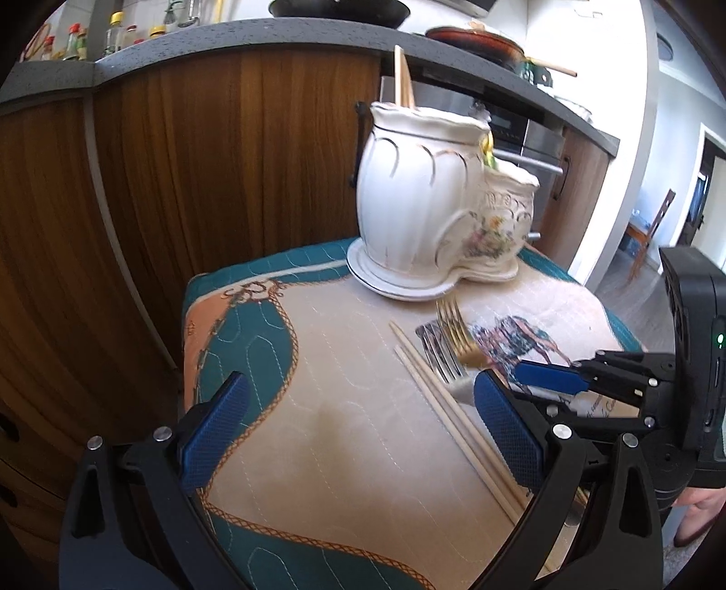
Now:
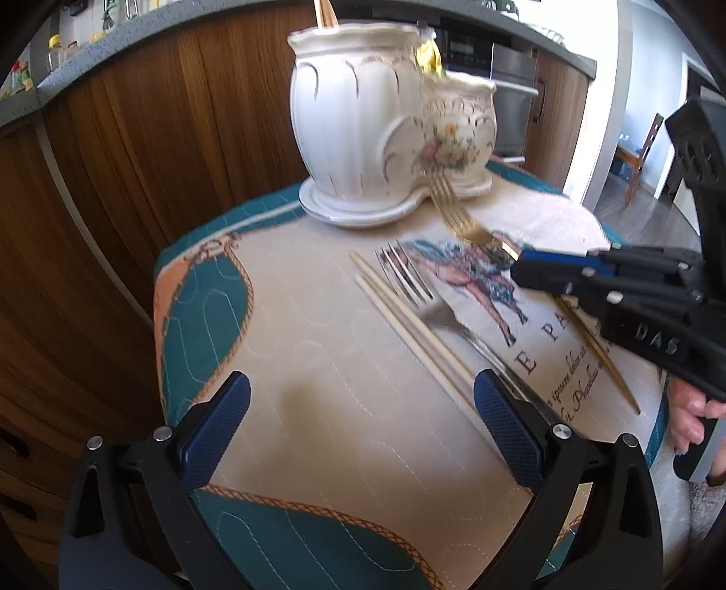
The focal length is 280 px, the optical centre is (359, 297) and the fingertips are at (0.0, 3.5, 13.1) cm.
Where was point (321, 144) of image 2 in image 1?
[385, 219]
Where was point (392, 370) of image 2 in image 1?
[423, 435]
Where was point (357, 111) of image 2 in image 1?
[427, 199]
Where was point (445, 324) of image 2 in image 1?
[470, 399]
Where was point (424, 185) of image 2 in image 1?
[462, 267]
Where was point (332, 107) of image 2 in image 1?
[405, 189]
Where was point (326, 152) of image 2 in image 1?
[388, 227]
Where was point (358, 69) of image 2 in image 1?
[436, 160]
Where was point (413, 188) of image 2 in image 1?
[452, 268]
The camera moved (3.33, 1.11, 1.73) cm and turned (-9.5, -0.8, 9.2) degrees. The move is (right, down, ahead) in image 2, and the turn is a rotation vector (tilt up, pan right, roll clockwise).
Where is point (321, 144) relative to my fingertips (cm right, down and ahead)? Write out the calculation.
Match in image 1: (385, 219)
Lens distortion: too large to triangulate
Depth ≈ 15.4 cm
Right of the camera ≈ -2.4 cm
Down from the camera ≈ -9.5 cm
From the fingertips = (right, down, depth) - fingertips = (-2.4, -9.5, 15.4) - (0.0, 3.5, 13.1) = (-2.4, -13.0, 2.3) cm
Between the fingers? no
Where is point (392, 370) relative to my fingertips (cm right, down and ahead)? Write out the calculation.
Match in image 1: (423, 435)
Lens distortion: too large to triangulate
Depth ≈ 13.9 cm
Right of the camera = (x - centre x) × depth / focal length = (392 - 359) × 13.9 / 280 = 1.6 cm
Down from the camera = (y - centre y) × depth / focal length = (370 - 297) × 13.9 / 280 = 3.6 cm
From the fingertips = (right, down, depth) - fingertips = (1.6, 3.6, 13.9) - (0.0, 3.5, 13.1) = (1.6, 0.1, 0.8) cm
Between the fingers? maybe
